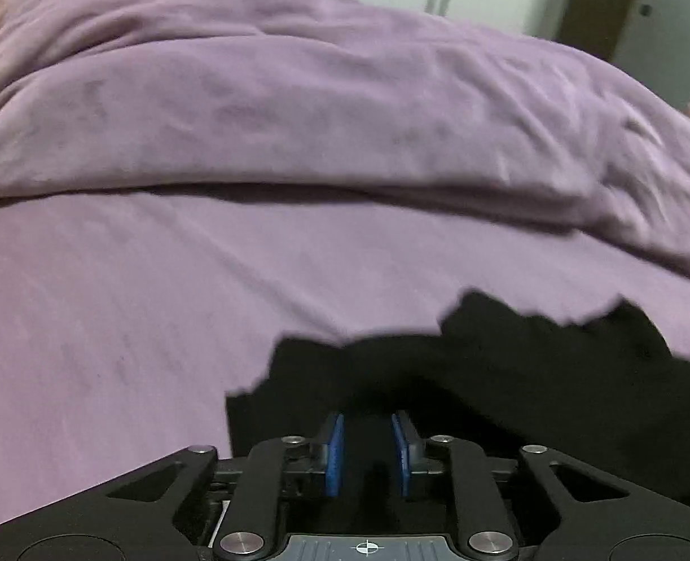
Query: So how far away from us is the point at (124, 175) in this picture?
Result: About 35.2 cm.
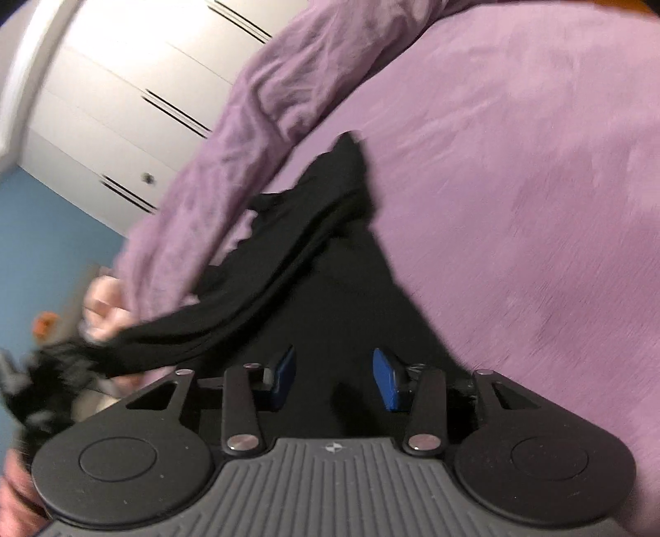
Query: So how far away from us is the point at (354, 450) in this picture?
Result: About 5.4 cm.
